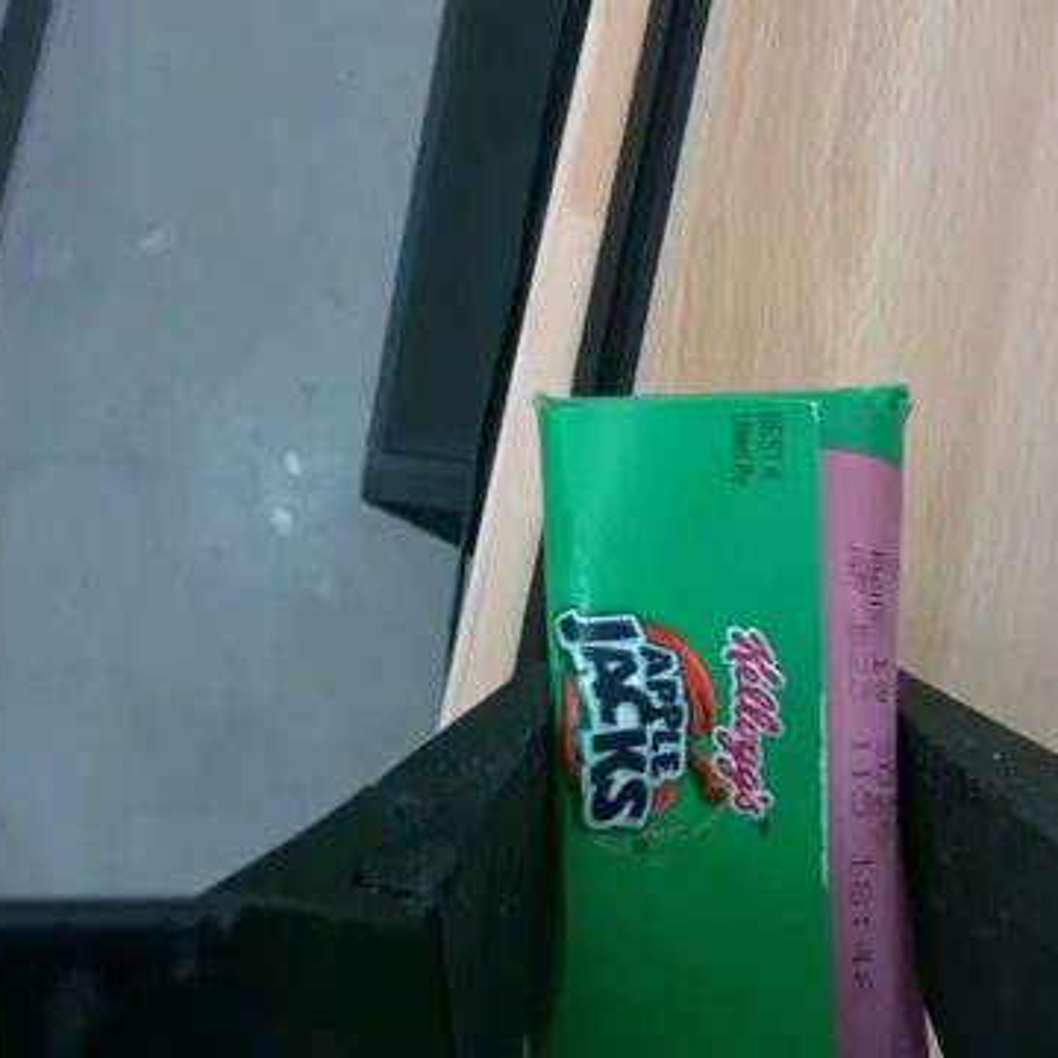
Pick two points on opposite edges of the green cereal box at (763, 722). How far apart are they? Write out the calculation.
Actual size ≈ 3.0 cm
Endpoints: (559, 722), (894, 722)
Size in pixels = 894 - 559 = 335 px
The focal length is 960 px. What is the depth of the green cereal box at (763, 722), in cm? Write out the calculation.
Depth = focal length · actual size / size in pixels = 960 · 3.0 / 335 = 8.6 cm
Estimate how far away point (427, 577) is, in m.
1.12
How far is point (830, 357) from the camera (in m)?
0.21
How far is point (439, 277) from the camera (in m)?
0.64
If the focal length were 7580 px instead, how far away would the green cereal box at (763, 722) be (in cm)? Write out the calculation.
Depth = focal length · actual size / size in pixels = 7580 · 3.0 / 335 = 67.9 cm
